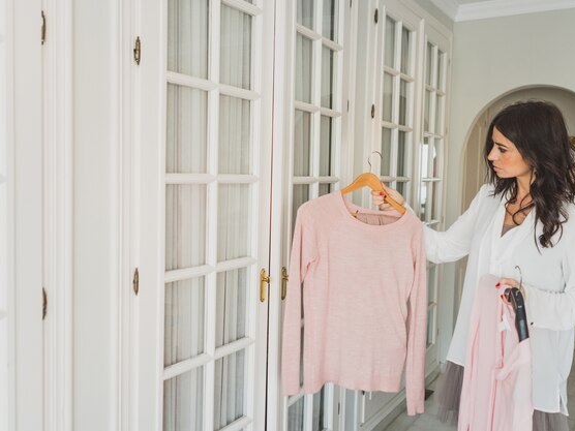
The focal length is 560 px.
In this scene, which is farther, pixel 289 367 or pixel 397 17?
pixel 397 17

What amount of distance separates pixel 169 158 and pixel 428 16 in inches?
105

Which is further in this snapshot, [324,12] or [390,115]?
[390,115]

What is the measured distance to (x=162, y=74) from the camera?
1.69 m

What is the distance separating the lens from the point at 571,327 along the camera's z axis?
189 cm

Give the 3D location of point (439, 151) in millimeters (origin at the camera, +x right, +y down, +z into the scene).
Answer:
(1145, -485, 4254)

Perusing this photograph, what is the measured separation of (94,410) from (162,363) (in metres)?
0.25

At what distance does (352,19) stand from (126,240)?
5.61ft

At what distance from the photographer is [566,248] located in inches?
75.6

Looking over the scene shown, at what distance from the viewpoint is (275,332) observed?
2309mm

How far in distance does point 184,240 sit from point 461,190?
10.3 ft

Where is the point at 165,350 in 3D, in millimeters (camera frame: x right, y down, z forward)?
(-392, 438, 1821)

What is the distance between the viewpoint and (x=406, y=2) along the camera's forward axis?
3.42 m

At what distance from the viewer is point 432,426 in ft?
11.8

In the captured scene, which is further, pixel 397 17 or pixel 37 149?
pixel 397 17

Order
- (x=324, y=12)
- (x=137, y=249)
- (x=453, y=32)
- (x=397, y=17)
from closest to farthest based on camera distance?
(x=137, y=249) → (x=324, y=12) → (x=397, y=17) → (x=453, y=32)

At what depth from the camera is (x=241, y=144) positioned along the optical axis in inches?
82.5

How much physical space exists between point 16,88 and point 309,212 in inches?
46.4

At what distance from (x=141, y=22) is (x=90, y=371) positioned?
3.26ft

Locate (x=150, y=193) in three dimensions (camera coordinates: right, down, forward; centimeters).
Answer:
(-41, -6, 168)

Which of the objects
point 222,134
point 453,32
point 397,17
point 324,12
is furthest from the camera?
point 453,32

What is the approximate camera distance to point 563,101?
5.07 m

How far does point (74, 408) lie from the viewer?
1525 mm
